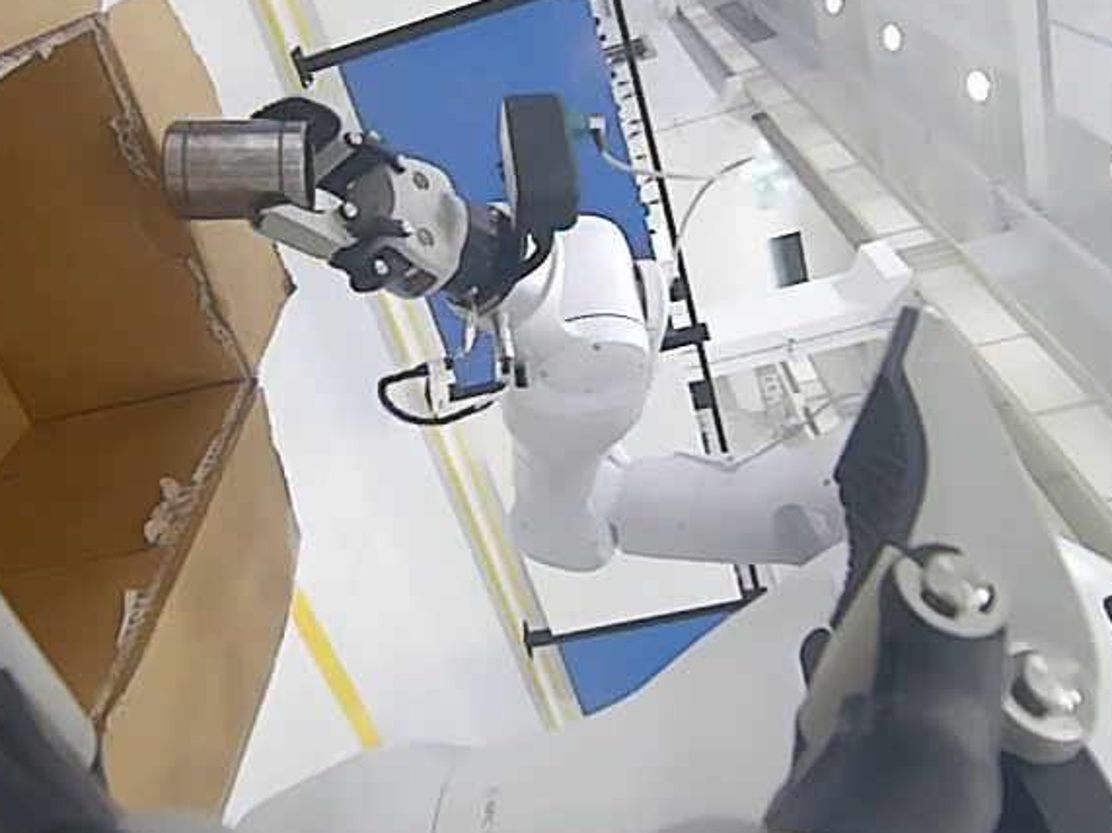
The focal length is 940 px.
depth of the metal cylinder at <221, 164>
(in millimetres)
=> Looks like 472 mm.
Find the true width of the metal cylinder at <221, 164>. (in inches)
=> Approximately 1.9 in.
